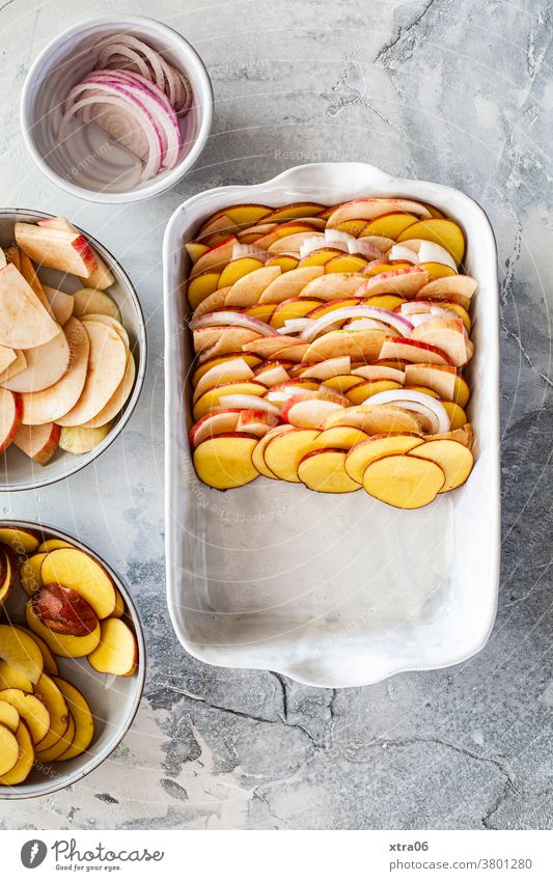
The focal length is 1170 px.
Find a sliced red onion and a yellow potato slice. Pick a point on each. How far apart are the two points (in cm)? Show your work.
Sliced red onion: at (356, 313), depth ≈ 70.9 cm
Yellow potato slice: at (78, 718), depth ≈ 76.2 cm
Difference in the image plane ≈ 31.4 cm
Depth difference = 76.2 − 70.9 = 5.3 cm
Total distance = √(difference in the image plane² + depth difference²) = √(31.4² + 5.3²) = 31.8 cm
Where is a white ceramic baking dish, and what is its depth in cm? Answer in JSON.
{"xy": [334, 545], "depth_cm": 76.8}
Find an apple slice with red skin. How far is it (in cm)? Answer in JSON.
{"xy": [65, 385], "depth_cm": 73.4}
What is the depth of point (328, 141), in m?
0.797
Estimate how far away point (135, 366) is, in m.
0.746
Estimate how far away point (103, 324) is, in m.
0.746
